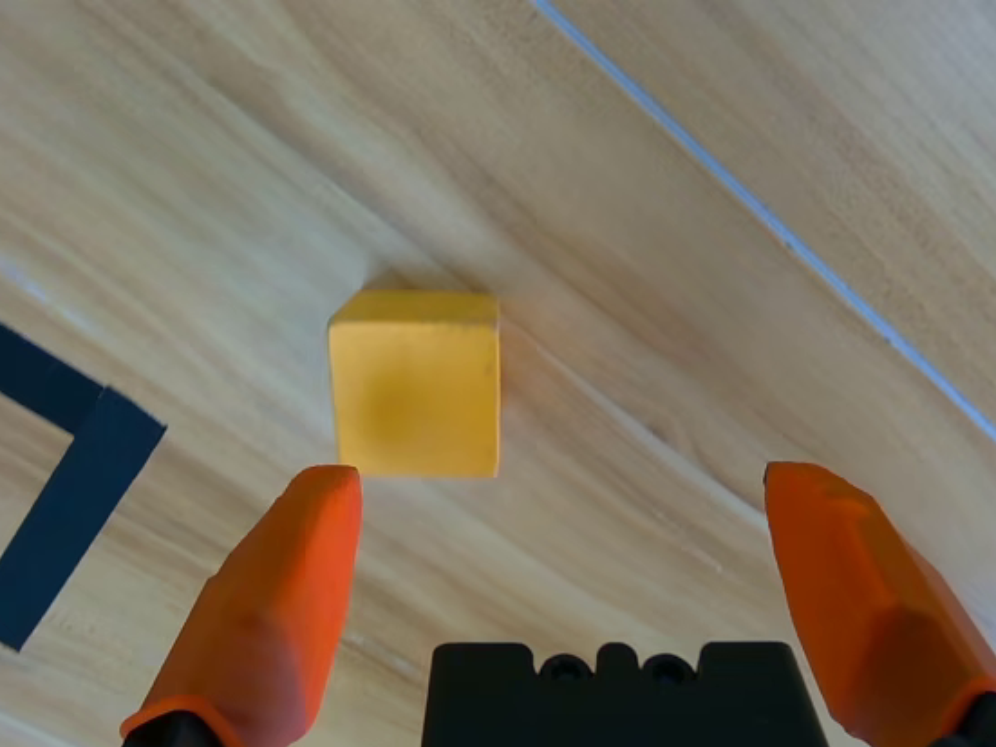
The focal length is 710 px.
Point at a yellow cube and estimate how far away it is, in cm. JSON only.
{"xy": [414, 380], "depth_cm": 16.5}
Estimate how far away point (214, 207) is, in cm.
18.6
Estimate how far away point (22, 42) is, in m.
0.170
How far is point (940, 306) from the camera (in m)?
0.205
